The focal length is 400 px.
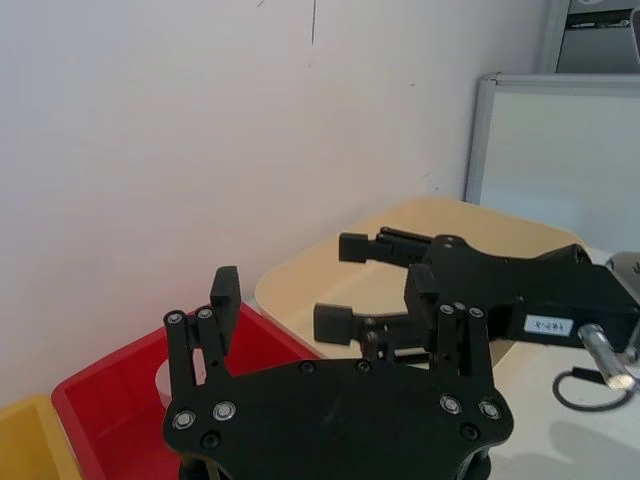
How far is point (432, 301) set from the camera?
16.1cm

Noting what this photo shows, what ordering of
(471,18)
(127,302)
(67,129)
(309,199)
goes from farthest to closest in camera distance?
(471,18) > (309,199) > (127,302) > (67,129)

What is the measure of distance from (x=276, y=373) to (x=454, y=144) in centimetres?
76.2

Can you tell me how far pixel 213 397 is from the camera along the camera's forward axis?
0.111 meters

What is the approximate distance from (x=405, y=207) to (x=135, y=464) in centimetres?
50.9

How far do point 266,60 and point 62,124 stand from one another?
0.744 feet

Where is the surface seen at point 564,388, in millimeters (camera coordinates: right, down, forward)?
(283, 169, 449)

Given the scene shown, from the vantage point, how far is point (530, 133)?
2.389 feet

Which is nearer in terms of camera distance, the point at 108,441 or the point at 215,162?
the point at 108,441

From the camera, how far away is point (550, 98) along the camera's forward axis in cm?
68.6

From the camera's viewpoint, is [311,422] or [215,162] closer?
[311,422]

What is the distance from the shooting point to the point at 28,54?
12.29 inches

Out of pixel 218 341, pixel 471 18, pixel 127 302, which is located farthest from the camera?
pixel 471 18

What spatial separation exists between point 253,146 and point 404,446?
0.428 meters

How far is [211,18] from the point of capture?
1.308 feet

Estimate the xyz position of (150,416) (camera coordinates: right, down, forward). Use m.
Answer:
(-0.168, 0.174, 0.388)

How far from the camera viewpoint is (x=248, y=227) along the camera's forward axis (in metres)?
0.509

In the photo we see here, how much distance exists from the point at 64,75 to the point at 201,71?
127 millimetres

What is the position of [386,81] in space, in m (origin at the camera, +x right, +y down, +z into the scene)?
(0.103, -0.245, 0.599)

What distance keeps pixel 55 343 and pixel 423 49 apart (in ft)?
2.109

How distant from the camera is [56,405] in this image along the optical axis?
334 mm

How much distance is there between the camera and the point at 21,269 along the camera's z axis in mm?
342

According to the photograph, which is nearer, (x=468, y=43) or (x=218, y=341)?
(x=218, y=341)
